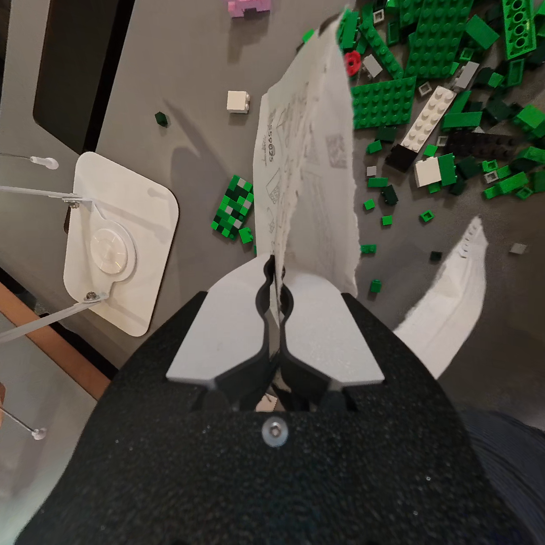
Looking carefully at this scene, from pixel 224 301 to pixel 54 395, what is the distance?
0.463 meters

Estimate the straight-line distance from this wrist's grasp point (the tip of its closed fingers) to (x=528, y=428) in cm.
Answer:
26.3

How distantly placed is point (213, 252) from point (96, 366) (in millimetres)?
307

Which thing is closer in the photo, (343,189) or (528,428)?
(343,189)

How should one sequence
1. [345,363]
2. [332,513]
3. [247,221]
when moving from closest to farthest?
[332,513] < [345,363] < [247,221]

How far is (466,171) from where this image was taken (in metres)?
0.185

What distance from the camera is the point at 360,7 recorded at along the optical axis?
189 millimetres

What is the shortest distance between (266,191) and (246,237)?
0.421 feet

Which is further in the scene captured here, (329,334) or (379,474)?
(329,334)

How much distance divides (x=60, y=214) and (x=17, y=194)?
9.0 cm

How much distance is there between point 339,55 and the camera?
0.070 m

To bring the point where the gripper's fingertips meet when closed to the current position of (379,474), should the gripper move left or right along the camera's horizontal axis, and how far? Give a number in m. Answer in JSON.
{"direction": "right", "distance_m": 0.020}

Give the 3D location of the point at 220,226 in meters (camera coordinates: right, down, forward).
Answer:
(-0.059, -0.052, 0.263)

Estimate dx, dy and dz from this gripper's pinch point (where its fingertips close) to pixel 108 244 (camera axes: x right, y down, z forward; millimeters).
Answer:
(-222, -28, 165)

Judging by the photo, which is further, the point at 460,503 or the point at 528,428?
the point at 528,428

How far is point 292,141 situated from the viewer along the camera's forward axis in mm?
90

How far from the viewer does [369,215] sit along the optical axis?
0.221 metres

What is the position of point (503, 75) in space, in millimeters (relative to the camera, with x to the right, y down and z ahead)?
(173, -147, 171)

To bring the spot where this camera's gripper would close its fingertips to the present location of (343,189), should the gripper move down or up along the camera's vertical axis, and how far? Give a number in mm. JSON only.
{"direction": "up", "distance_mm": 20}

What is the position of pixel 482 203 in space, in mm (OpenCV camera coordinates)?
(178, -58, 193)

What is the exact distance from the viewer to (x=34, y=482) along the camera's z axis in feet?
1.494

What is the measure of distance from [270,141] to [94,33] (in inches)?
12.73

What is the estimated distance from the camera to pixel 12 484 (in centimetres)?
49.1

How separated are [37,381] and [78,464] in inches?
19.07

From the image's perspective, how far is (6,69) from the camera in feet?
1.014

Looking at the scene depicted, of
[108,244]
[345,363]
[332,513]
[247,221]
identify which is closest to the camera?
[332,513]

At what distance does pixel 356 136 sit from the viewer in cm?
21.0
